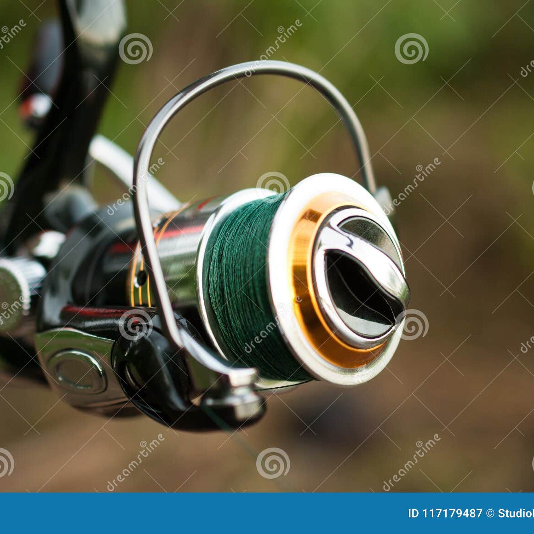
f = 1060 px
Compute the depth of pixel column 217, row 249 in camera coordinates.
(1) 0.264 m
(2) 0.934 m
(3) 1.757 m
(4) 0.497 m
(1)
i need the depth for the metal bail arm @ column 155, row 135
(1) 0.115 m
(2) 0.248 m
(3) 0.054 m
(2)
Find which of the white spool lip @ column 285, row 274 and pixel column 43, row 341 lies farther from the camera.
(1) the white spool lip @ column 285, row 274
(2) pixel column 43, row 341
(2)
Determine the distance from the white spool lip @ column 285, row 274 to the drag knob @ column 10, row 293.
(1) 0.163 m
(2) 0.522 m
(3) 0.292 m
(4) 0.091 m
(4)
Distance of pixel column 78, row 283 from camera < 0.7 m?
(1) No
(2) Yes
(2)
